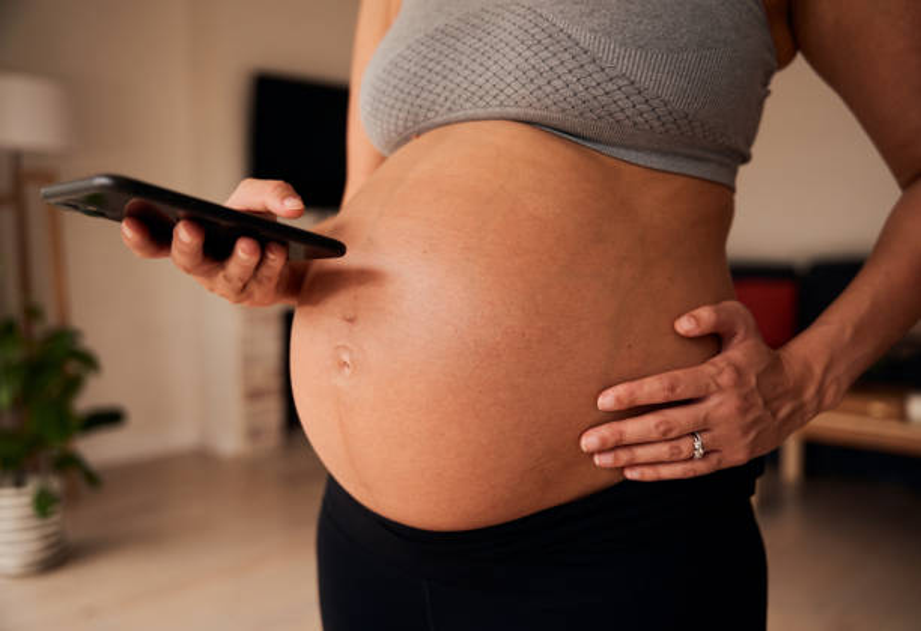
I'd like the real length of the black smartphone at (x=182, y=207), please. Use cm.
~14.5 cm
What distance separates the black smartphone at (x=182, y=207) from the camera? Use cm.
~45.7 cm
